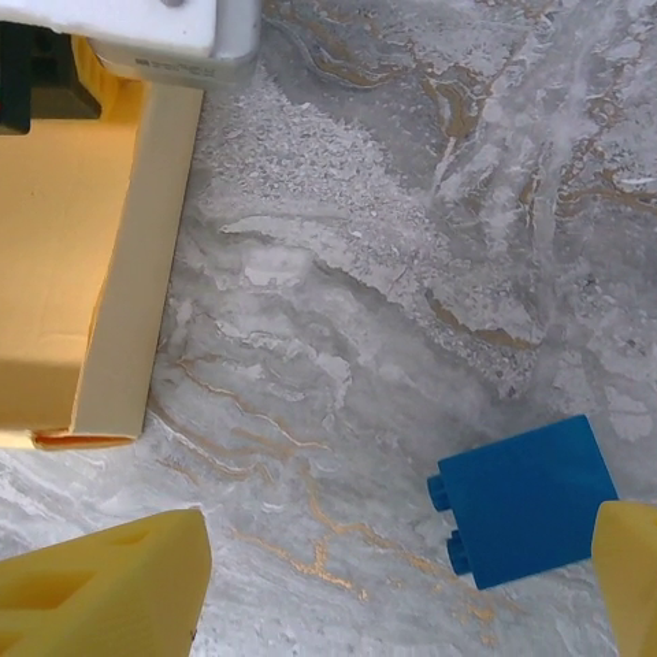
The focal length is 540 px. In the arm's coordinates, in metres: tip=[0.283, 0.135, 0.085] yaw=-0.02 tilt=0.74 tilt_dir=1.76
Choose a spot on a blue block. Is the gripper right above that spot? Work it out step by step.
Blue block: at (524, 496)
Going straight down, the gripper lands at: (433, 515)
Gap right in the image ~ 0.022 m
Gap up in the image ~ 0.004 m
Image right, in the arm's axes = (cos(yaw), sin(yaw)) = (cos(-0.02), sin(-0.02)) = (1.000, -0.020)
Image up, in the arm's axes = (-sin(yaw), cos(yaw)) = (0.020, 1.000)
Move = gap right * image right + gap up * image up = 0.022 * (1.000, -0.020) + 0.004 * (0.020, 1.000) = (0.022, 0.004) m
Target = tip + move = (0.283, 0.135) + (0.022, 0.004) = (0.305, 0.139) m
Length of the move = sqrt(0.022**2 + 0.004**2) = 0.022 m
Lined up (within 0.02 m)? 0.022 >= 0.02, so no
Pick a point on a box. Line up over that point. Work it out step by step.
Box: at (69, 205)
Going straight down, the gripper lands at: (433, 515)
Gap right in the image ~ -0.143 m
Gap up in the image ~ 0.116 m
Image right, in the arm's axes = (cos(yaw), sin(yaw)) = (cos(-0.02), sin(-0.02)) = (1.000, -0.020)
Image up, in the arm's axes = (-sin(yaw), cos(yaw)) = (0.020, 1.000)
Move = gap right * image right + gap up * image up = -0.143 * (1.000, -0.020) + 0.116 * (0.020, 1.000) = (-0.141, 0.119) m
Target = tip + move = (0.283, 0.135) + (-0.141, 0.119) = (0.142, 0.254) m
Length of the move = sqrt((-0.141)**2 + 0.119**2) = 0.185 m
Lined up before the move (within 0.02 m)? 0.185 >= 0.02, so no
